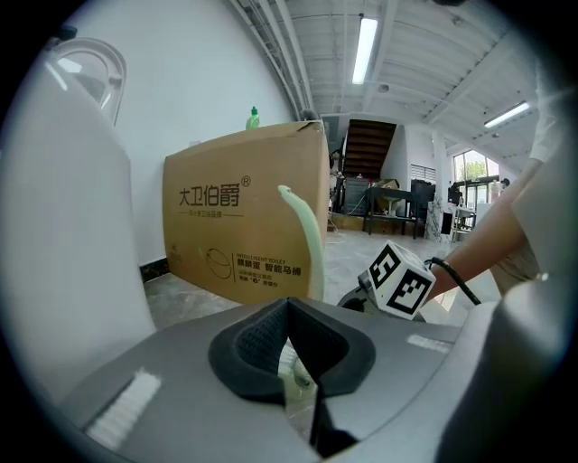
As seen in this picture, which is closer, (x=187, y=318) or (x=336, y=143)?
(x=187, y=318)

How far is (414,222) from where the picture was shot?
2.169 m

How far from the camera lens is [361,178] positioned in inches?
104.10

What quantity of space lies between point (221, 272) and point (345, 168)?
460.0 centimetres

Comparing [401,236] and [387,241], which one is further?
[401,236]

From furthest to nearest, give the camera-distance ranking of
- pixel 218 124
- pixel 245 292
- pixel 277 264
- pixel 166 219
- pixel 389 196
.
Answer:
pixel 389 196 → pixel 218 124 → pixel 166 219 → pixel 245 292 → pixel 277 264

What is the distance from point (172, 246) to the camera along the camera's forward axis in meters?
0.584

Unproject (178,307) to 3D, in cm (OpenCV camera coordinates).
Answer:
(-43.1, 30.2, 41.0)

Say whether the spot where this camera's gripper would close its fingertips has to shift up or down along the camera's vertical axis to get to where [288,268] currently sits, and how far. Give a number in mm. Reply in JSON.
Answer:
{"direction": "down", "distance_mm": 65}

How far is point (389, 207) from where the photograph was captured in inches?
92.26

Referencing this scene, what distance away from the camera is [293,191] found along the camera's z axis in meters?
0.377

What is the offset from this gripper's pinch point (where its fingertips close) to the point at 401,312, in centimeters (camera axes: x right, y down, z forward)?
(13.3, 4.9, 1.6)

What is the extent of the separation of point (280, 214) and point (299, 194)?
7.9cm

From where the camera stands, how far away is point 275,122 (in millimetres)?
1732

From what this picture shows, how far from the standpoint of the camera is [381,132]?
2.653 metres

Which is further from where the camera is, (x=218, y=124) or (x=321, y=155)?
(x=218, y=124)

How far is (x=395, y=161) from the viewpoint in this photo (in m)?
2.781

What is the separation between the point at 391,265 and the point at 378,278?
2.6 centimetres

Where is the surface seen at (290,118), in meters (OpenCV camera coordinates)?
(0.052, -2.366, 2.402)

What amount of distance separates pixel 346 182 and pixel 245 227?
2.891 meters

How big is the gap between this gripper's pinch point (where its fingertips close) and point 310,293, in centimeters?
35.2

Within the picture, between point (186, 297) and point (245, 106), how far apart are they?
161.7cm

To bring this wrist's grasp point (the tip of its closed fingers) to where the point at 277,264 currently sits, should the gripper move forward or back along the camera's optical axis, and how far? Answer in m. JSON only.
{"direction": "forward", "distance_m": 0.315}

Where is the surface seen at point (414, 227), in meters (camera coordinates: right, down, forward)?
(2.658, -0.061, 2.278)

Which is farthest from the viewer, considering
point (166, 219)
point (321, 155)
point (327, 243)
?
point (327, 243)

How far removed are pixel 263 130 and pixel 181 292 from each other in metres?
0.738

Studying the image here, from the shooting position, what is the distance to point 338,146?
3.932 m
